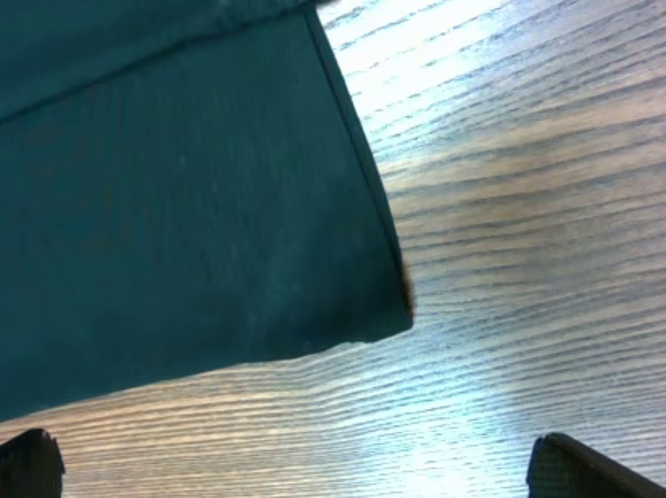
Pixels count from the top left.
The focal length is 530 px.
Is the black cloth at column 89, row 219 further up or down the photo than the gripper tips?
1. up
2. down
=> 1
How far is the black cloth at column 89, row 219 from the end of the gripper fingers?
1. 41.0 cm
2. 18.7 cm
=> 2
